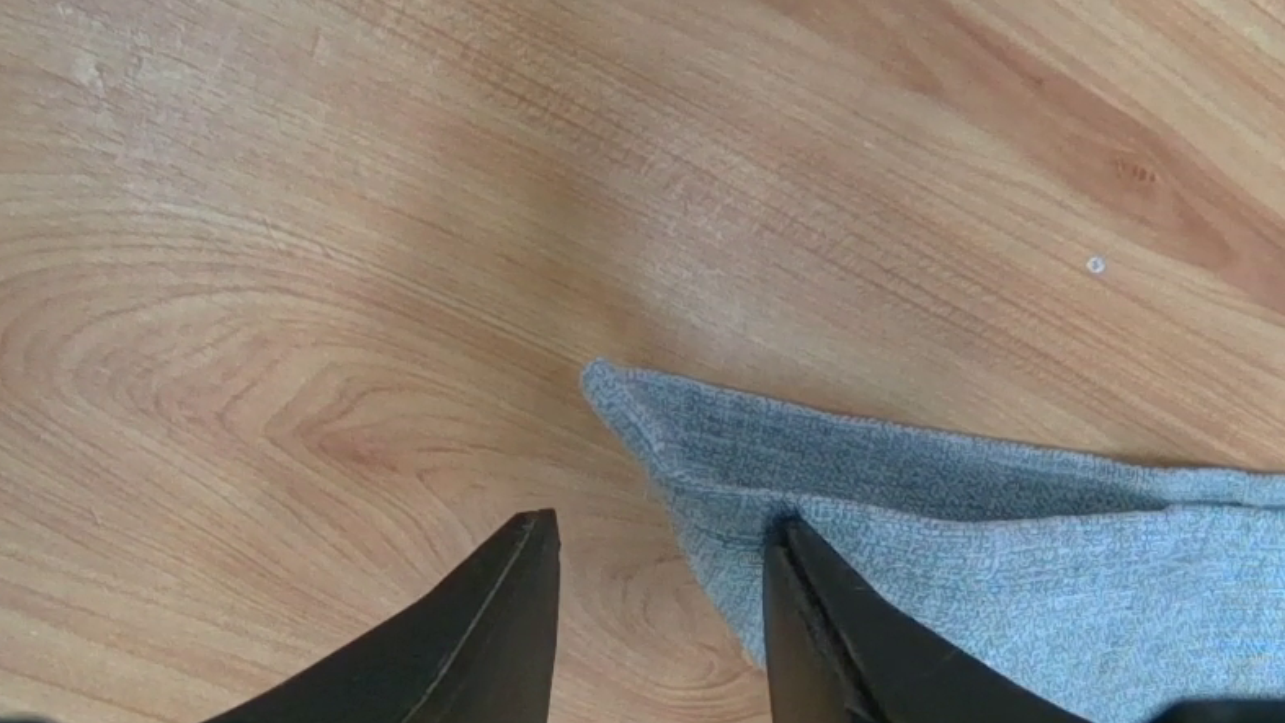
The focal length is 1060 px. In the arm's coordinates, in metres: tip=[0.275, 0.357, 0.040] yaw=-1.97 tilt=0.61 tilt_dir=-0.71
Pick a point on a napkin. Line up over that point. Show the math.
Napkin: pixel (1150, 572)
Going straight down, the gripper lands at: (628, 486)
Error right in the picture ≈ 0.097 m
Error up in the picture ≈ -0.025 m
Picture right, in the arm's axes = (cos(yaw), sin(yaw)) = (cos(-1.97), sin(-1.97)) = (-0.389, -0.921)
Picture up, in the arm's axes = (-sin(yaw), cos(yaw)) = (0.921, -0.389)
Move = error right × picture right + error up × picture up = 0.097 × (-0.389, -0.921) + (-0.025) × (0.921, -0.389) = (-0.061, -0.080) m
Goal = tip + move = (0.275, 0.357) + (-0.061, -0.080) = (0.214, 0.277) m
Length of the move = √((-0.061)² + (-0.080)²) = 0.101 m
Already lined up (within 0.02 m)? 0.101 ≥ 0.02, so no
